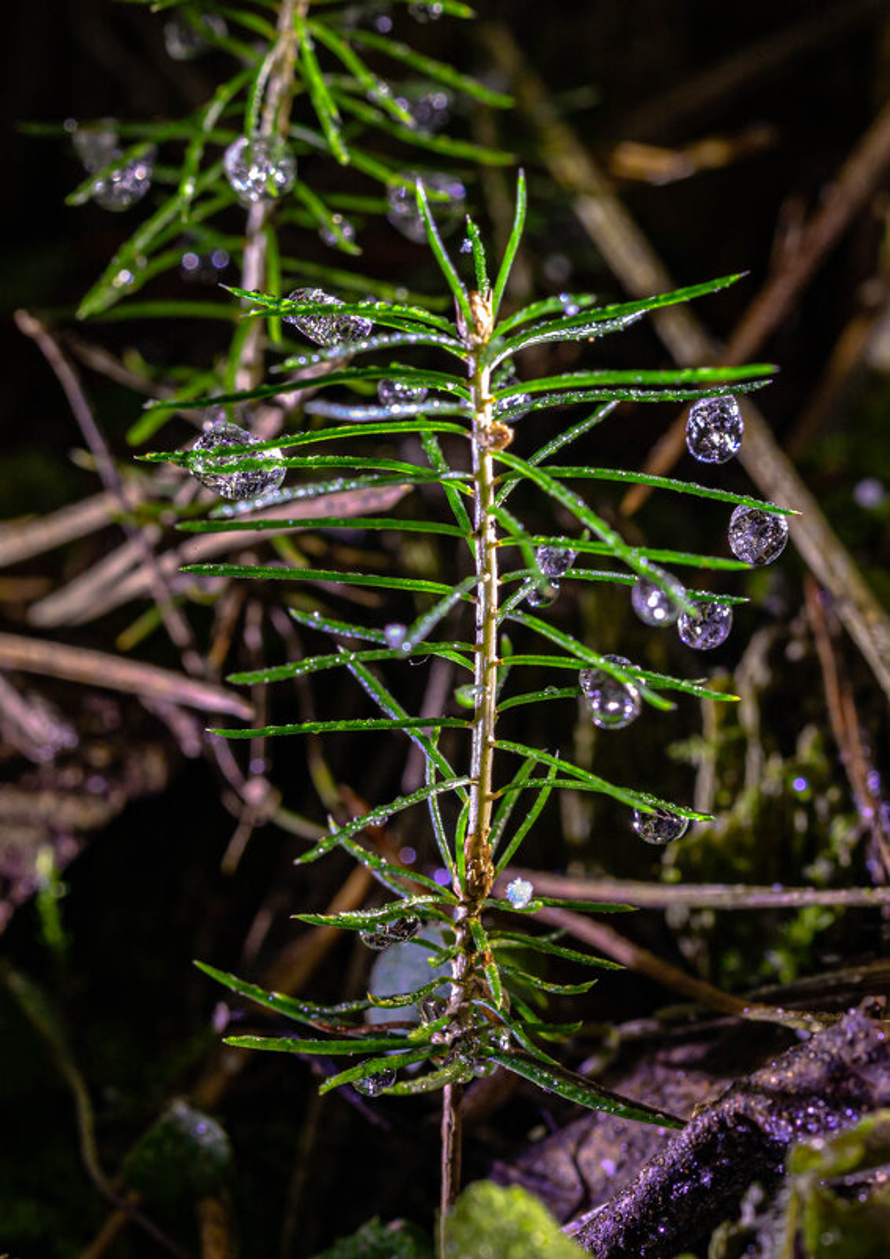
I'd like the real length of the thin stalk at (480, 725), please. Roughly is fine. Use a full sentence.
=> The overall length of the thin stalk at (480, 725) works out to 3 cm.
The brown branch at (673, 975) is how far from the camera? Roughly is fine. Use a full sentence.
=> The camera sees the brown branch at (673, 975) at a depth of 6 cm.
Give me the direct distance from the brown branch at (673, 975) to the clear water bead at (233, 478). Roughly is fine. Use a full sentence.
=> The vector from the brown branch at (673, 975) to the clear water bead at (233, 478) has a length of 3 cm.
